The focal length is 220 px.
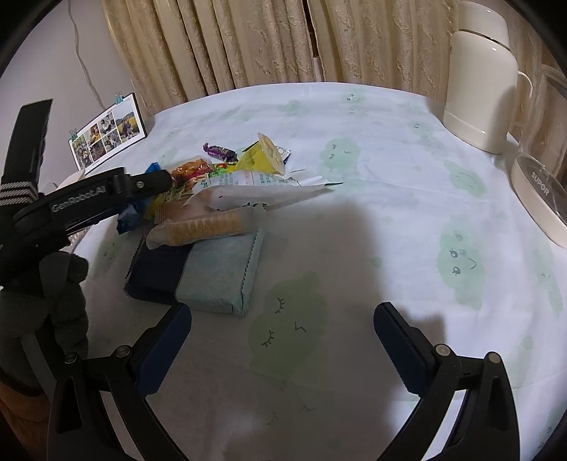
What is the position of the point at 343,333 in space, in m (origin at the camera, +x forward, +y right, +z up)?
(0.112, 0.035, -0.053)

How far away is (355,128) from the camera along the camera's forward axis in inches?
10.06

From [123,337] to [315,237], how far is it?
17.6 cm

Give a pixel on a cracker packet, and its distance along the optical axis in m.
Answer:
(205, 227), 0.144 m

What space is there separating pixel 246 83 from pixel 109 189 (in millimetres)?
908

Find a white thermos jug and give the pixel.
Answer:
(478, 82)

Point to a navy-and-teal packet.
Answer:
(212, 277)

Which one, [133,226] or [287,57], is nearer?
[133,226]

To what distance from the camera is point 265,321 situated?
12.6cm

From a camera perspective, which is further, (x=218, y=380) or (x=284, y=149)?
(x=284, y=149)

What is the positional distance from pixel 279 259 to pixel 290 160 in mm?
128

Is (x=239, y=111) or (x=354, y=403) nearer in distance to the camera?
(x=354, y=403)

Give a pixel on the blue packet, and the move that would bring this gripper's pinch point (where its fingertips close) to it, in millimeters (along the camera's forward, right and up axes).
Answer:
[132,212], offset (34, -137, 62)

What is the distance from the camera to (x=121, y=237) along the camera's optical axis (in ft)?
0.67

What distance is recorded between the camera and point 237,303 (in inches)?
4.81

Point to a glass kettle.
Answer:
(538, 191)

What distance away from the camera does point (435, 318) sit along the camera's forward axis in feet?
0.34

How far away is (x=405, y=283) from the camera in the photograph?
4.82 inches

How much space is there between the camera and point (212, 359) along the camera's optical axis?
114 millimetres

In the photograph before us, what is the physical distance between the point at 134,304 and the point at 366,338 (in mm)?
177

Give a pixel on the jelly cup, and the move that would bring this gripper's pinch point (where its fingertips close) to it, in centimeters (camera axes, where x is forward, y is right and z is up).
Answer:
(264, 156), offset (6.0, -1.8, 11.4)

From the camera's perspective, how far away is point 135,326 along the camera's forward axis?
5.29 inches

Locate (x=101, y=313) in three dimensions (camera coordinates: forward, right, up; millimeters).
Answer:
(146, -173, -70)
